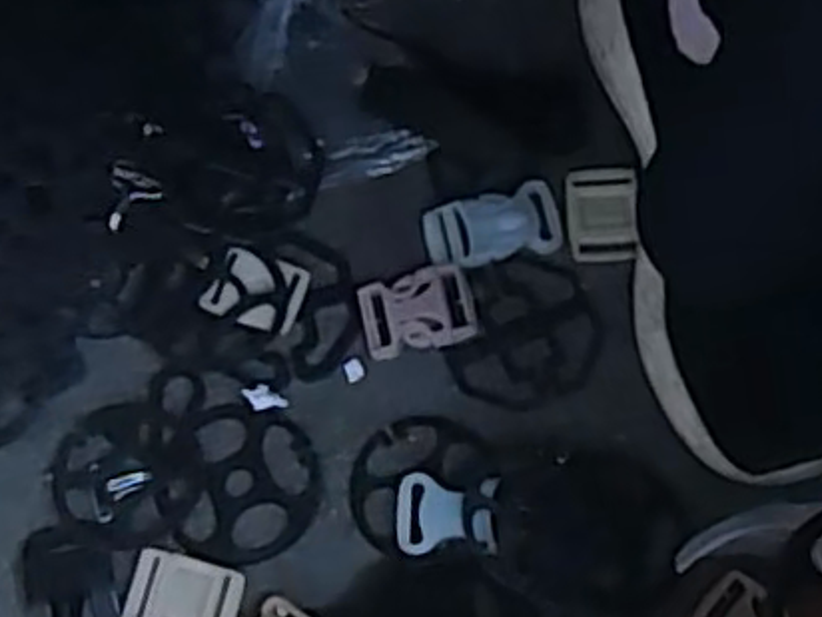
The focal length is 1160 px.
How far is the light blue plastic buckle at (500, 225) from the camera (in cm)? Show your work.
Endpoints: (422, 239), (560, 215)
True size ~ 5.9 cm
Size in pixels = sqrt((560 - 422)**2 + (239 - 215)**2) = 140 px
Distance = focal length * true size / size in pixels = 1160 * 5.9 / 140 = 48.9 cm
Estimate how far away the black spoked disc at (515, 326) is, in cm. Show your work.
Endpoints: (446, 350), (602, 350)
True size ~ 6.5 cm
Size in pixels = 602 - 446 = 156 px
Distance = focal length * true size / size in pixels = 1160 * 6.5 / 156 = 48.3 cm
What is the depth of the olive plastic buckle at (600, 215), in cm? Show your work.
Endpoints: (602, 168), (601, 264)
True size ~ 4.1 cm
Size in pixels = sqrt((602 - 601)**2 + (264 - 168)**2) = 96 px
Distance = focal length * true size / size in pixels = 1160 * 4.1 / 96 = 49.5 cm
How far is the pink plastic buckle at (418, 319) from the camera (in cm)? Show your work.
Endpoints: (360, 324), (474, 300)
True size ~ 4.9 cm
Size in pixels = sqrt((474 - 360)**2 + (324 - 300)**2) = 116 px
Distance = focal length * true size / size in pixels = 1160 * 4.9 / 116 = 49.0 cm
